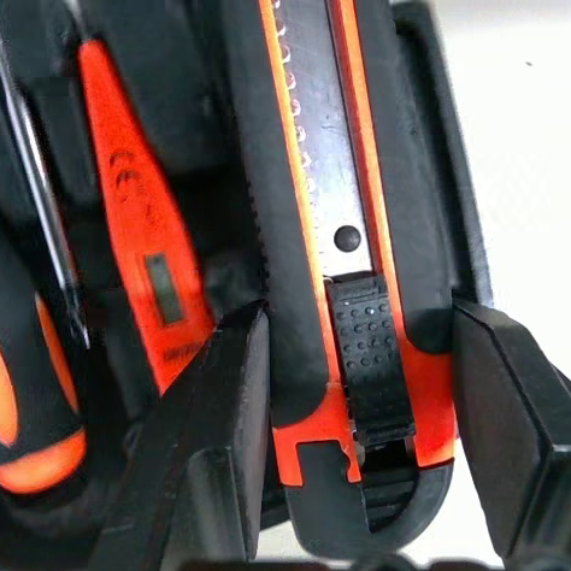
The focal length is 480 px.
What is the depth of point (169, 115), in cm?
10.7
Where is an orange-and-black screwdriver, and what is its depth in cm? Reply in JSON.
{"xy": [154, 252], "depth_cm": 10.7}
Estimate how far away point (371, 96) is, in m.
0.096
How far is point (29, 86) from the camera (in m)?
0.106
